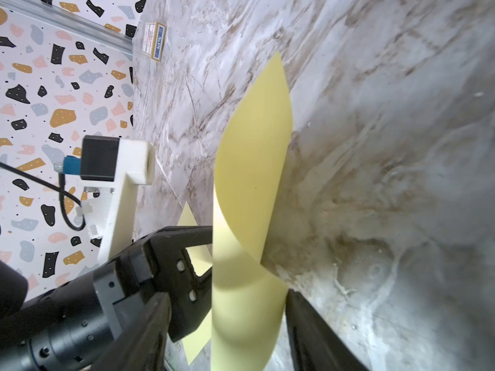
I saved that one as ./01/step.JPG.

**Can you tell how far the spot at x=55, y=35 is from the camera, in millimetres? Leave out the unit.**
500

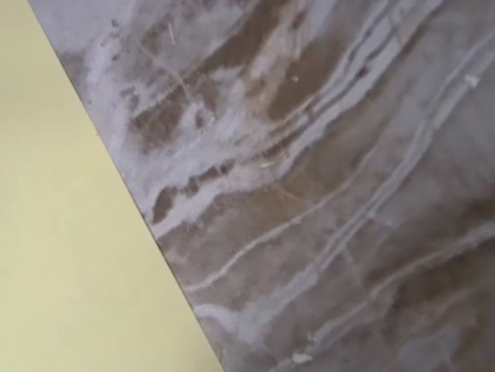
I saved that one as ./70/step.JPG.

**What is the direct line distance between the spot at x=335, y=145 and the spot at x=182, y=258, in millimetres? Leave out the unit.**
45

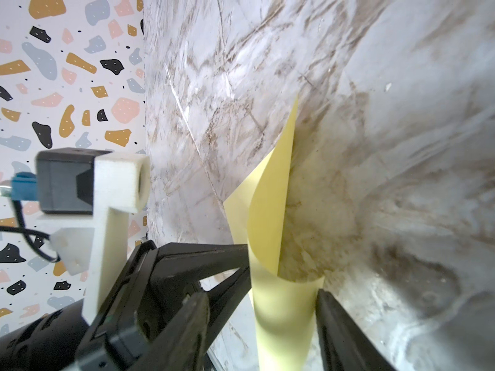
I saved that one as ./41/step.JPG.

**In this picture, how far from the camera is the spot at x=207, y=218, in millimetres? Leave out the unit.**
258

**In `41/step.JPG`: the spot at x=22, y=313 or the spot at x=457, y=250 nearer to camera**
spot at x=457, y=250

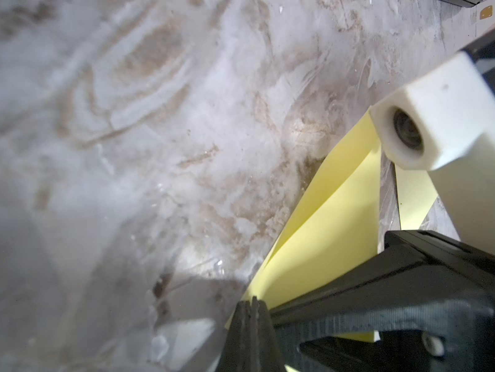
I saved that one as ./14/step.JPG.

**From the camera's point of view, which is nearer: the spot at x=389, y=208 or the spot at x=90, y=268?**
spot at x=90, y=268

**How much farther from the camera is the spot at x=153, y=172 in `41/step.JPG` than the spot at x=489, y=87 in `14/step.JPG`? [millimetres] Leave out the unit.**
394

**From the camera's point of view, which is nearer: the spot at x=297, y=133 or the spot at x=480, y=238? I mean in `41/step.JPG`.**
spot at x=480, y=238

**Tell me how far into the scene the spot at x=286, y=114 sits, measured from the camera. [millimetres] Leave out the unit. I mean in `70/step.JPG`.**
123

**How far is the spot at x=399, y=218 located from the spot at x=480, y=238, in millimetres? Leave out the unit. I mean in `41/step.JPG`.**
27

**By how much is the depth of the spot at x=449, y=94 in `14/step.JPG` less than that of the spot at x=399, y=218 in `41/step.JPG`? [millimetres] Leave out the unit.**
27

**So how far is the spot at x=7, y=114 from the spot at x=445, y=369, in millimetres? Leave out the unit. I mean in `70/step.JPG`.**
128

